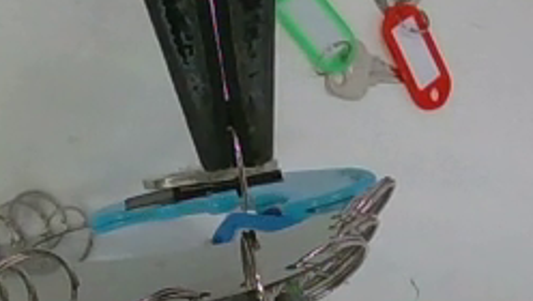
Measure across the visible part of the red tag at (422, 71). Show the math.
True size ≈ 4.8 cm
Opposite edges: (396, 5), (438, 109)
Size in the image = √((438 − 396)² + (109 − 5)²) = 112 px
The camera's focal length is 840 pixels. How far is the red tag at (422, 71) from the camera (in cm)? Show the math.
Depth = focal length × true size ÷ size in the image = 840 × 4.8 ÷ 112 = 36.0 cm
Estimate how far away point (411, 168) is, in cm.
36.4
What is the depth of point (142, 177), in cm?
31.2
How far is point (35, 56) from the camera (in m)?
0.295
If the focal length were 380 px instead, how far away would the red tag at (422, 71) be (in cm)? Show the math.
Depth = focal length × true size ÷ size in the image = 380 × 4.8 ÷ 112 = 16.3 cm
